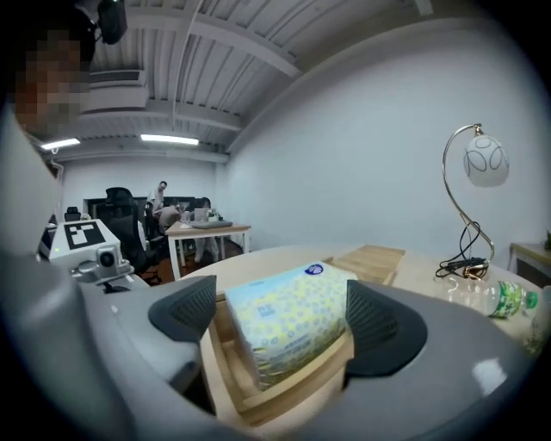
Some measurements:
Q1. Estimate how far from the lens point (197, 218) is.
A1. Point (197, 218) is at a depth of 1.61 meters.

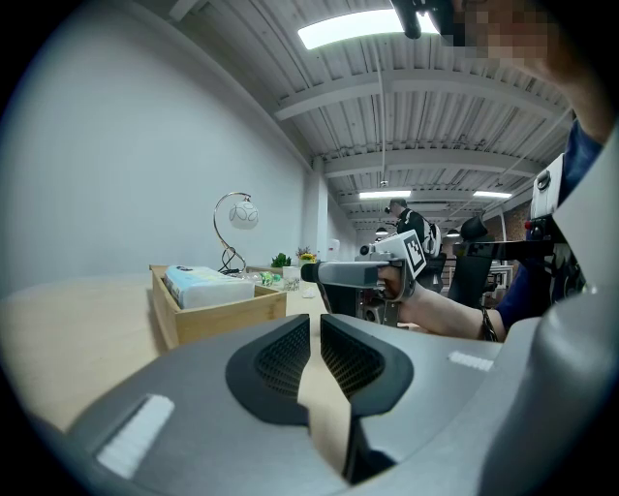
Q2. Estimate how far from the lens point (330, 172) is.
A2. Point (330, 172) is at a depth of 2.97 meters.

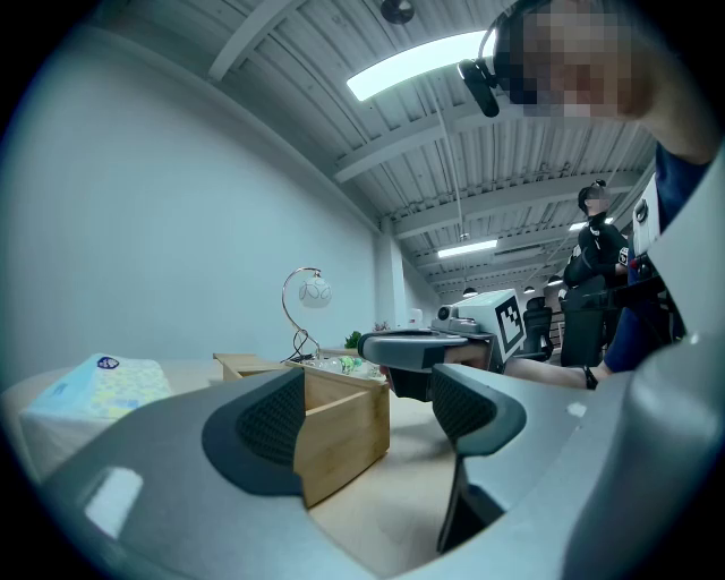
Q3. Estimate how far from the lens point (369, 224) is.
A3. Point (369, 224) is at a depth of 2.75 meters.

